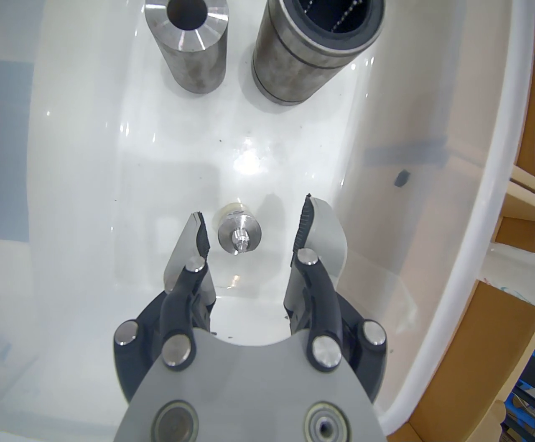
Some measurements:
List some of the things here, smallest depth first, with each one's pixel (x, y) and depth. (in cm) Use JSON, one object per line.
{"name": "small metal cylinder", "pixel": [301, 45], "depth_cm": 8.0}
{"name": "small metal cylinder", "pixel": [191, 36], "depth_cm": 8.8}

